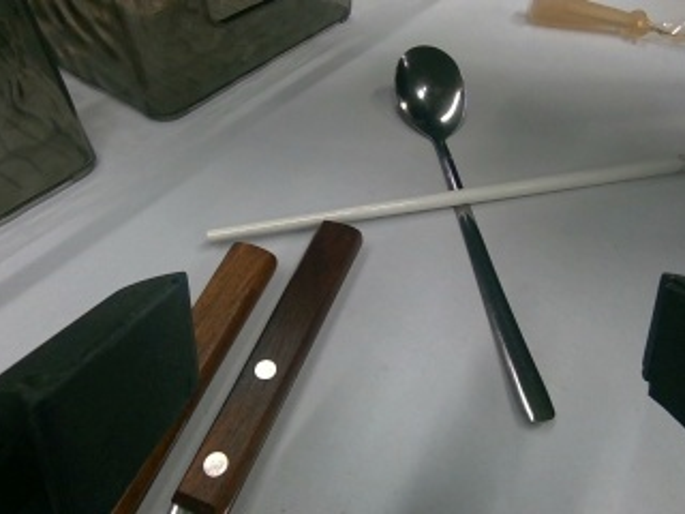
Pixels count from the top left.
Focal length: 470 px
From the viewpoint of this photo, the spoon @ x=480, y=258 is 17.3 cm away.
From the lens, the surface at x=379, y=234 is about 17.9 cm away.
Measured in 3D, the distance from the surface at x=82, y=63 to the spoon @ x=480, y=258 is 19.5 cm.
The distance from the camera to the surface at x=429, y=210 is 18.9 cm.
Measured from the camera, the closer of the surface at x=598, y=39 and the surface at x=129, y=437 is the surface at x=129, y=437.
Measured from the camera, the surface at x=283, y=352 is 13.6 cm away.
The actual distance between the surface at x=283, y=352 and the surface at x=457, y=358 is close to 5.5 cm.
